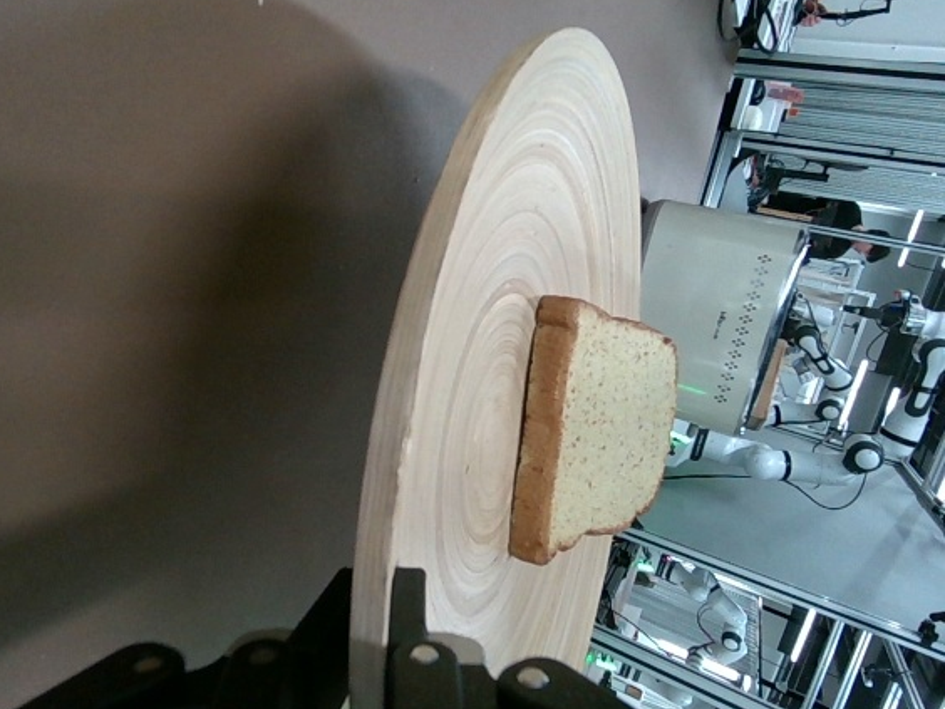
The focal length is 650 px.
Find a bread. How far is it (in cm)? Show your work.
Location: (592, 428)
Opposite edges: (581, 537), (612, 315)
Size in the image = √((612 - 581)² + (537 - 315)²) = 224 px
True size ≈ 10.1 cm
Depth = focal length · true size / size in the image = 650 · 10.1 / 224 = 29.3 cm
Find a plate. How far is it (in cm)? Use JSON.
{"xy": [459, 389], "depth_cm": 20.6}
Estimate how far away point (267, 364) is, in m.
0.23
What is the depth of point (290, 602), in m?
0.29
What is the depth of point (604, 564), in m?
0.37
